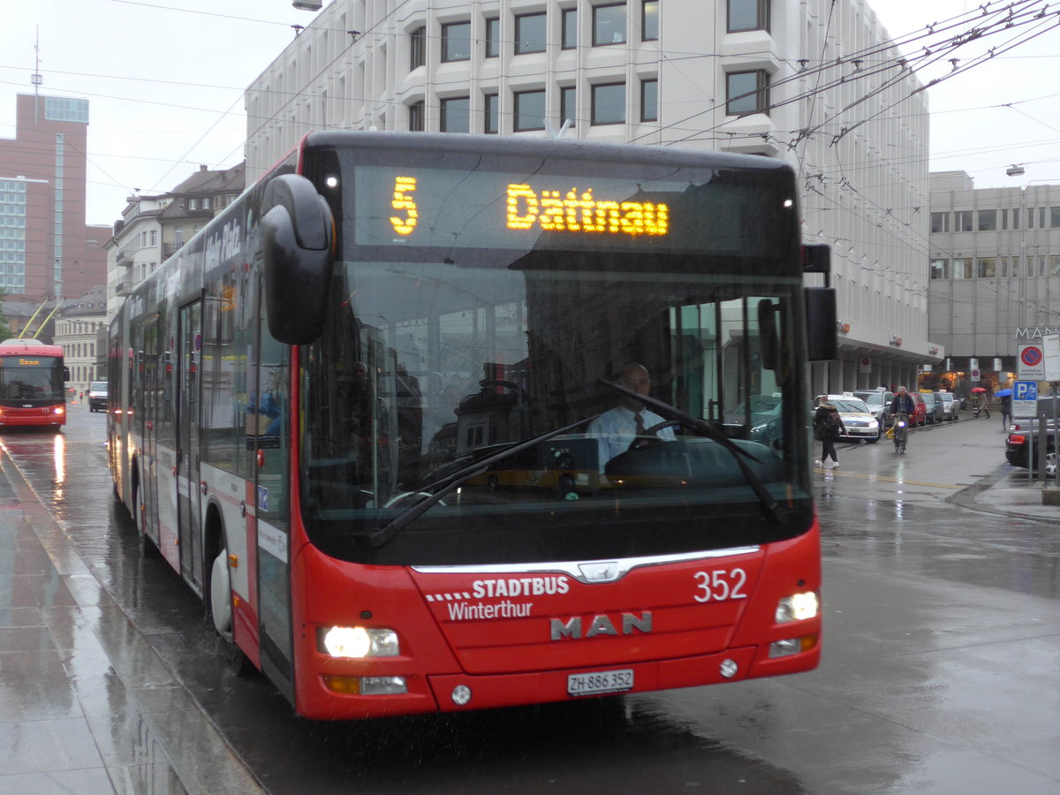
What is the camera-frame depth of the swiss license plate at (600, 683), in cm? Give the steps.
Edges: (566, 686), (633, 680)
Actual span across the line of sight ≈ 28.7 cm
Span in pixels = √((633 − 566)² + (686 − 680)²) = 67 px
Focal length ≈ 1350 px
Depth = focal length × actual span ÷ span in pixels = 1350 × 28.7 ÷ 67 = 578.3 cm
